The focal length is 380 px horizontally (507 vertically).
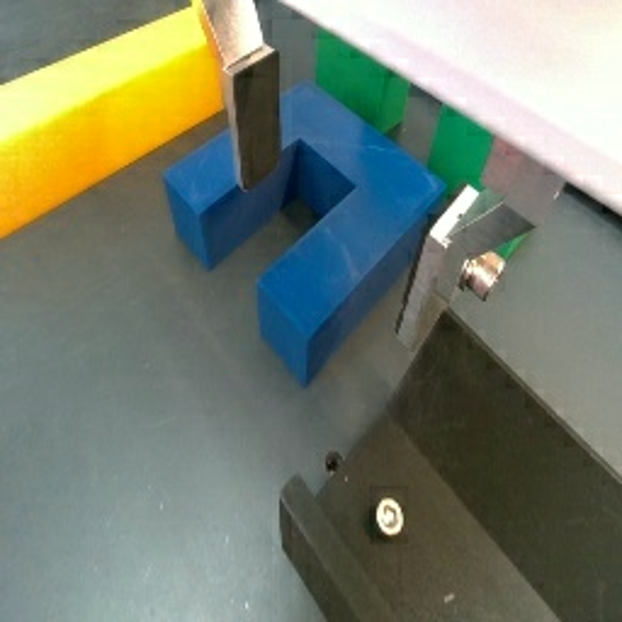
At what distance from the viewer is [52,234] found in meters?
0.20

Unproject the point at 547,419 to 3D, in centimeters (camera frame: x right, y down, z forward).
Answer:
(8.2, 2.6, 12.6)

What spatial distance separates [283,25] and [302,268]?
230mm

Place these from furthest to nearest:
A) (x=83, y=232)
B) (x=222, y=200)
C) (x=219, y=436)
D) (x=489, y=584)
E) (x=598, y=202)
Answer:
(x=598, y=202) > (x=83, y=232) > (x=222, y=200) > (x=219, y=436) > (x=489, y=584)

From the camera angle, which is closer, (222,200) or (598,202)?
(222,200)

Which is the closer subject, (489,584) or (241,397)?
(489,584)

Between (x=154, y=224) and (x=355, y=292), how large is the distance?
4.68 inches

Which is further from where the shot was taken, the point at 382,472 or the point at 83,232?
the point at 83,232

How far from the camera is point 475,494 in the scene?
0.457ft

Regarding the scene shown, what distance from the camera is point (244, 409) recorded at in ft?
0.54

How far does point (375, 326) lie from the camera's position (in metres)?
0.18

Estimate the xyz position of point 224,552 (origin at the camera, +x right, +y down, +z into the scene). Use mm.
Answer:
(-29, 65, 138)

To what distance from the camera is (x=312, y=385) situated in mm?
169

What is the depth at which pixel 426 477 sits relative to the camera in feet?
0.48

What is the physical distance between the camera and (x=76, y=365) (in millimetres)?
169

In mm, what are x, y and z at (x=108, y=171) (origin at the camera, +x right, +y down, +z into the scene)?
(-116, -63, 223)

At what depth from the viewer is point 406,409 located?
0.500 feet

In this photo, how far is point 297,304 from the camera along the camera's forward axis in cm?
15.1

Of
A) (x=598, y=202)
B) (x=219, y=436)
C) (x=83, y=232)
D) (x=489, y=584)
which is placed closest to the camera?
(x=489, y=584)

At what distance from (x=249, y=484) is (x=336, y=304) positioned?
0.06 meters

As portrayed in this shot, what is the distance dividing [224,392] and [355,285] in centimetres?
6.6

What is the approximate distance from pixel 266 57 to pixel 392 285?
10.0 centimetres

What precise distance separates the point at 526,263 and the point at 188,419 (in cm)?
18.5
